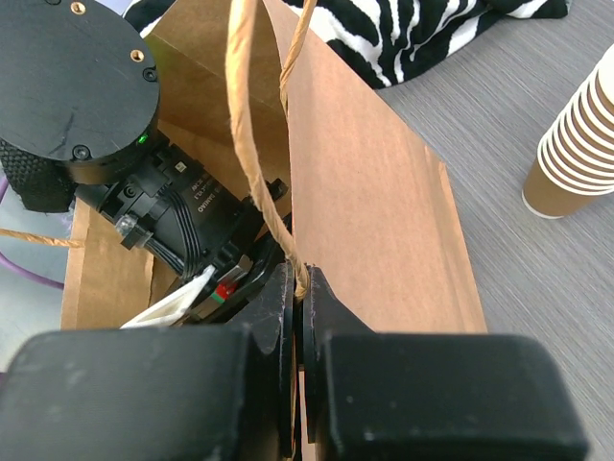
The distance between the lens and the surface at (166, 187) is 20 cm.
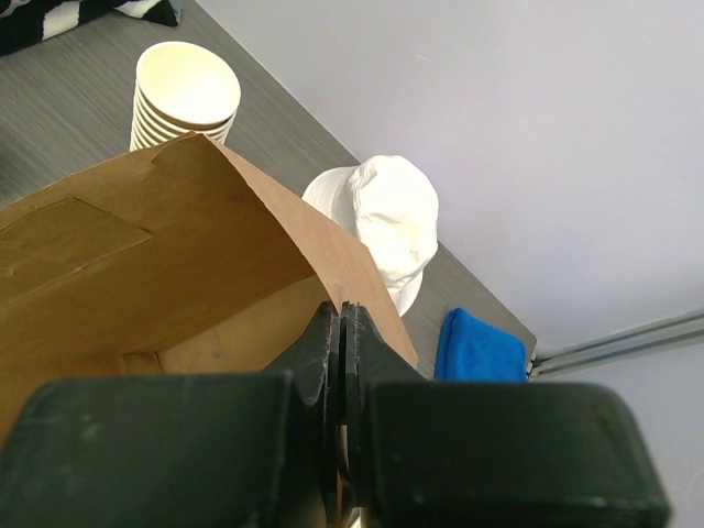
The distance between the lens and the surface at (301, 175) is 67 cm.
